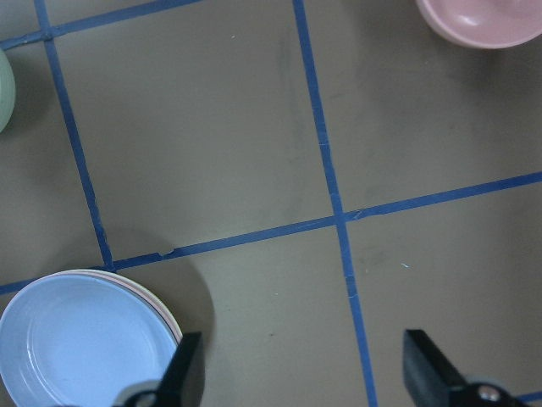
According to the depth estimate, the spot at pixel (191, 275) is 16 inches from the camera.
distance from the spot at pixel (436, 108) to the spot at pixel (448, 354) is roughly 10 inches
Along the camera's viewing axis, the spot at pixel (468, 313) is 16 inches out.
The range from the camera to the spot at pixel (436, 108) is 15 inches.
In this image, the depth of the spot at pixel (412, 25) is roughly 15 inches.
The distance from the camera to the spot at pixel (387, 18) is 15 inches.
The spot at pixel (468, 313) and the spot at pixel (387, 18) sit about 12 inches from each other.
